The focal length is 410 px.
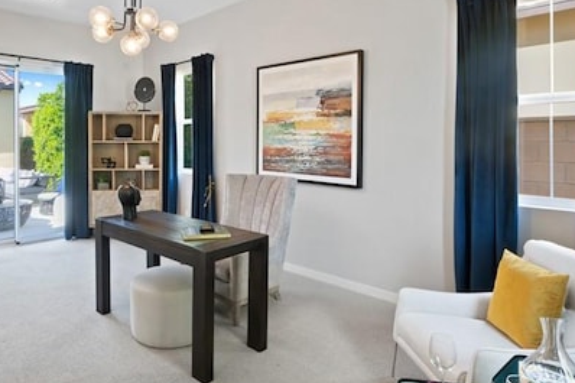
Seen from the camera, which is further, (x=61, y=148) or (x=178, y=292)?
(x=61, y=148)

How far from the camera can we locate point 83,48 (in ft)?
16.9

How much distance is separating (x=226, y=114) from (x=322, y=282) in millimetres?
2164

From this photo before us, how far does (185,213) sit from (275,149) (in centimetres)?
189

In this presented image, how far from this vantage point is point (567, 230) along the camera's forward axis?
292 centimetres

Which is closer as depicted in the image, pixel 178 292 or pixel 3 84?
pixel 178 292

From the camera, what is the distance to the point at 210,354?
2336mm

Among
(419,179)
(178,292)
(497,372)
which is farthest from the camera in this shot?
(419,179)

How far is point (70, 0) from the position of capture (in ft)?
13.8

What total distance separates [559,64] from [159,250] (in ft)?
9.32

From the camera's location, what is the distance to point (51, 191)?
5.22 metres

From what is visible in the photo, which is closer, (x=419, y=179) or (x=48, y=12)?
(x=419, y=179)

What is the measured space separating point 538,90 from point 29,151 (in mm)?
5382

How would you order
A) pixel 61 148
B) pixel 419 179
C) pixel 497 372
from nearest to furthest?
pixel 497 372 < pixel 419 179 < pixel 61 148

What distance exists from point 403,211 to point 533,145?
0.99m

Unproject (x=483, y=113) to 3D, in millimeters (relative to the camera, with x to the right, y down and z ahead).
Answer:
(1287, -542, 2975)

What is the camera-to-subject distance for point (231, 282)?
9.92 feet

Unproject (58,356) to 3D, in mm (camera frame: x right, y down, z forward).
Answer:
(-1421, 1017, 2462)

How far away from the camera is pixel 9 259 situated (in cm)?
426

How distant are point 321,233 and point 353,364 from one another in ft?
5.10

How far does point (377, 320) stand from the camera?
331cm

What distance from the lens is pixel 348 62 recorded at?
369cm

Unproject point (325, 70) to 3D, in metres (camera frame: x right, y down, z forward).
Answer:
(0.34, -1.14, 3.85)
